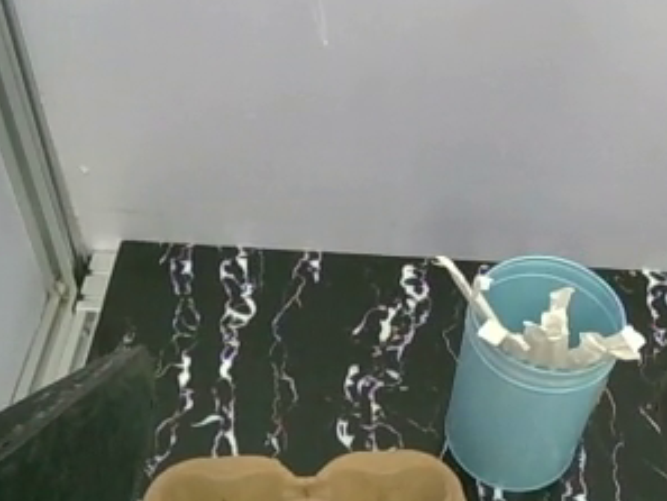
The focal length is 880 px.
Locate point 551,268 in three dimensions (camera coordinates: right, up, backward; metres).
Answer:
(0.159, -0.013, -0.626)

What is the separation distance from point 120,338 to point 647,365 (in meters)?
0.455

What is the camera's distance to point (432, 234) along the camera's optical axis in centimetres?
80.1

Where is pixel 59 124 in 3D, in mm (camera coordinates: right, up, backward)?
(-220, 102, -733)

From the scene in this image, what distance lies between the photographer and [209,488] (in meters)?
0.601

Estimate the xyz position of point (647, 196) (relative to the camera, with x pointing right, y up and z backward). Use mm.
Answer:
(277, 48, -750)

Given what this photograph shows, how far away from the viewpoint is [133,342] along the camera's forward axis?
75.4 cm

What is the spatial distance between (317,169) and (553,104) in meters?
0.204

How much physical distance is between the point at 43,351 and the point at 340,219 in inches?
10.97

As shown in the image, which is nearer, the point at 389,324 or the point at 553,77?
the point at 553,77

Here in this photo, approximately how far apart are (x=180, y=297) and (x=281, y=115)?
0.193 meters

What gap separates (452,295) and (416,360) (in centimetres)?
8.2

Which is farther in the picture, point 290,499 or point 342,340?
point 342,340

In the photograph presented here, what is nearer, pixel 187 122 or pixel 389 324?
pixel 187 122

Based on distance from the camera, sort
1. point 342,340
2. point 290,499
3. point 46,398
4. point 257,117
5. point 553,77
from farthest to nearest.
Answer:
point 342,340
point 257,117
point 553,77
point 290,499
point 46,398

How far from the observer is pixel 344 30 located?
0.645 metres

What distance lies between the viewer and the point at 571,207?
765 mm

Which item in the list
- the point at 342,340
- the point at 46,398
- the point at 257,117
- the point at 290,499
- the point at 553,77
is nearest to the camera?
the point at 46,398

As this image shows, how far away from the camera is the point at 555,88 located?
67.0cm

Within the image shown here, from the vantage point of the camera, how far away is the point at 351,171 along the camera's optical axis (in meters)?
0.749

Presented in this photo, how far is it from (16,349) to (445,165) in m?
0.391

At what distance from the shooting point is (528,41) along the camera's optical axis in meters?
0.640

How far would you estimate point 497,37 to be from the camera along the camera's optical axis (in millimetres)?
639
